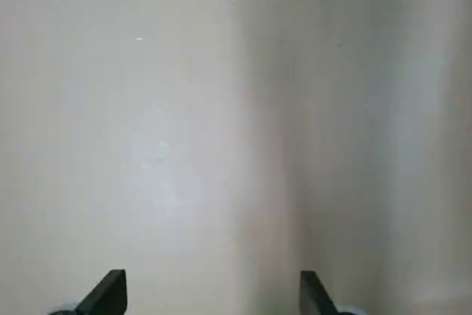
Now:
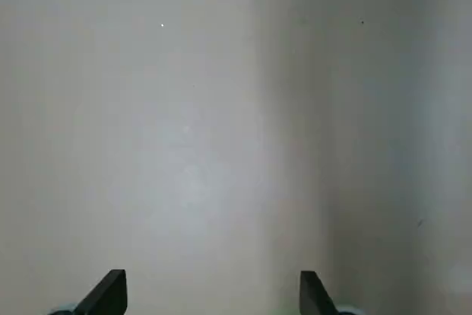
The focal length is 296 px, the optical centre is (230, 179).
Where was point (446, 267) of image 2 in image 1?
[413, 278]
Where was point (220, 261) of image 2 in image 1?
[196, 271]
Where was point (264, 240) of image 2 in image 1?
[241, 251]
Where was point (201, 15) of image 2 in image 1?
[182, 26]
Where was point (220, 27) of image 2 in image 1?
[202, 39]
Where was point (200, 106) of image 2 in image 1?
[179, 118]
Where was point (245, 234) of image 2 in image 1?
[222, 245]
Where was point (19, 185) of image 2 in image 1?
out of view
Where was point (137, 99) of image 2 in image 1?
[115, 108]
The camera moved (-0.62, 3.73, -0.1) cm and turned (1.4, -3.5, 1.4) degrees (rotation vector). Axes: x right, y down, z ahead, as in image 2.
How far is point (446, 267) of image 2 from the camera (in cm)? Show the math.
In image 1: (413, 278)
Lens distortion: small
With the camera's turn undone = (413, 278) rotated by (-1.4, 3.5, -1.4) degrees = (443, 285)
Parallax in y = 285 − 267 = 18 px
Pixels from centre = 285 − 179 = 106 px
Depth = (focal length × move down − pixels from centre × move ahead) / parallax = (296 × 3.73 − 106 × (-0.1)) / 18 = (1104.08 − (-10.6)) / 18 = 1114.68 / 18 = 61.9 cm
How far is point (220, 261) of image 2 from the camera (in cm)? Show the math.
In image 1: (196, 271)
Lens distortion: small
With the camera's turn undone = (196, 271) rotated by (-1.4, 3.5, -1.4) degrees = (216, 279)
Parallax in y = 279 − 261 = 18 px
Pixels from centre = 279 − 179 = 100 px
Depth = (focal length × move down − pixels from centre × move ahead) / parallax = (296 × 3.73 − 100 × (-0.1)) / 18 = (1104.08 − (-10)) / 18 = 1114.08 / 18 = 61.9 cm
